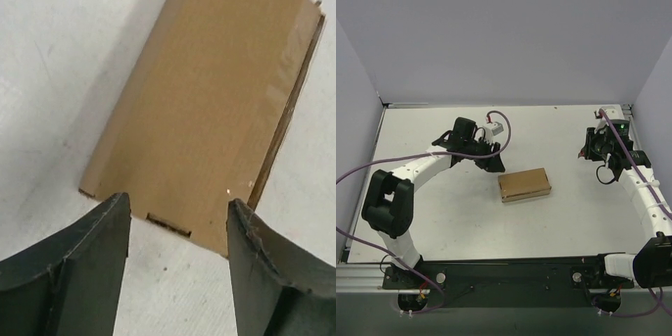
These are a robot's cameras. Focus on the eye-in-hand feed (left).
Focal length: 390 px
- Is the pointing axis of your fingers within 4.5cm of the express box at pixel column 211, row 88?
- Yes
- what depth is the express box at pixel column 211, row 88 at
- 22cm
